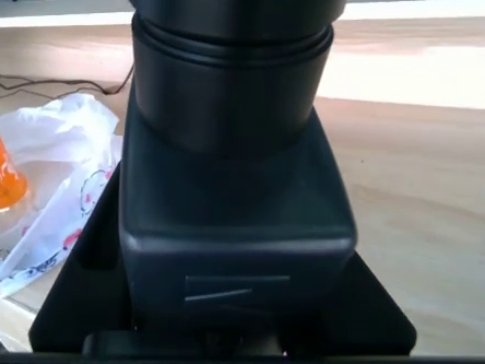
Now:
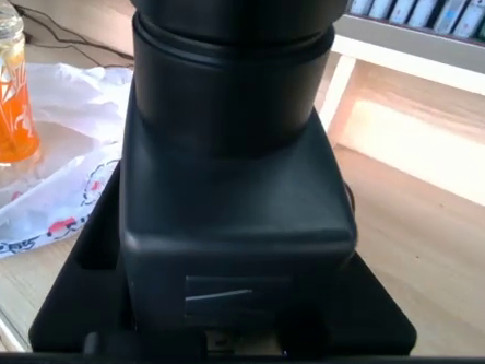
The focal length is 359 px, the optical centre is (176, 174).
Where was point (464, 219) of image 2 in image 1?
[393, 119]
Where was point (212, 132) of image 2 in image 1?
on the gripper
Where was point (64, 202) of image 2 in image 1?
[68, 220]
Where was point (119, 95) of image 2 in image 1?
[80, 118]
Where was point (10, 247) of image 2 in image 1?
[38, 269]
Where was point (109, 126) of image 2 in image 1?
[81, 146]
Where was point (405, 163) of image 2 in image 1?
[335, 91]
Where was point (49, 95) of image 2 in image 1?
[20, 139]
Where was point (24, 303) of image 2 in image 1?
hidden
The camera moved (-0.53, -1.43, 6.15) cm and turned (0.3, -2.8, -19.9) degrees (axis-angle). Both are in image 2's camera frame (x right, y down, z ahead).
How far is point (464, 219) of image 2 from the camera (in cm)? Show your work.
Same point in image 1: (393, 119)
Lens distortion: small
Corrected for the turn = (393, 119) rotated by (-0.3, 2.8, 19.9) degrees = (423, 202)
Shift in x = 423 - 464 = -41 px
Pixels from centre = 423 - 176 = 247 px
Depth = (focal length × move right - pixels from centre × move ahead) / shift = (359 × (-0.53) - 247 × 6.15) / (-41) = (-190.27 - 1519.05) / (-41) = -1709.32 / (-41) = 41.7 cm
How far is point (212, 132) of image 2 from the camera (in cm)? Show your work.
Same point in image 1: it moves with the camera, so can't triangulate
Estimated depth ≈ 6.7 cm
